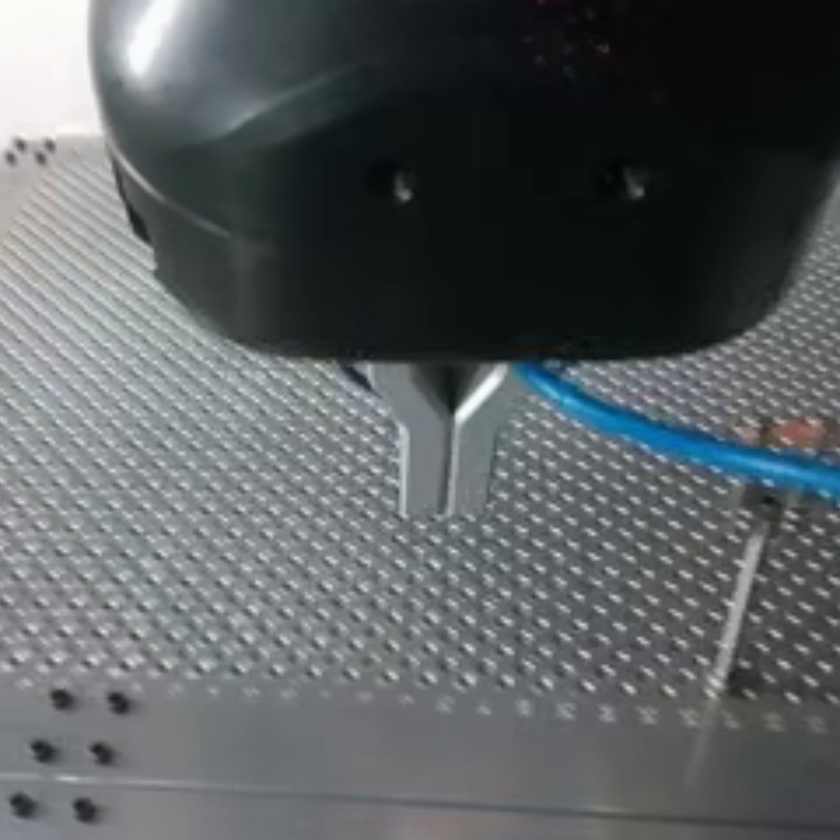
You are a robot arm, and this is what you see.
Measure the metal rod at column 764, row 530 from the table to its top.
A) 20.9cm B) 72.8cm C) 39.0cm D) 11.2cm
D) 11.2cm
